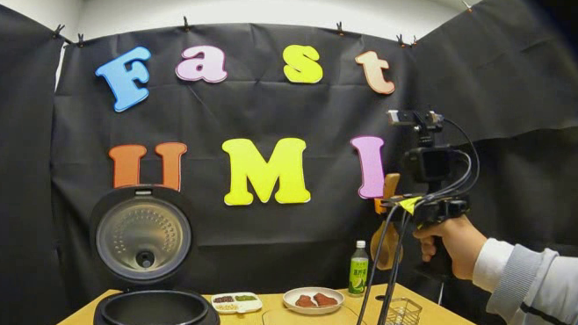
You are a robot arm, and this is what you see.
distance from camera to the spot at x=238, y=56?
1.201 meters
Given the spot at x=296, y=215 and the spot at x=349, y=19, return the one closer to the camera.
The spot at x=296, y=215
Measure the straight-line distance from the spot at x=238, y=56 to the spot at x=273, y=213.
0.804 meters
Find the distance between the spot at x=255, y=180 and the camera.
1.094 meters
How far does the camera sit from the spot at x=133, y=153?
0.991 meters
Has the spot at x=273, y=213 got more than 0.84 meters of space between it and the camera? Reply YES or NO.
YES
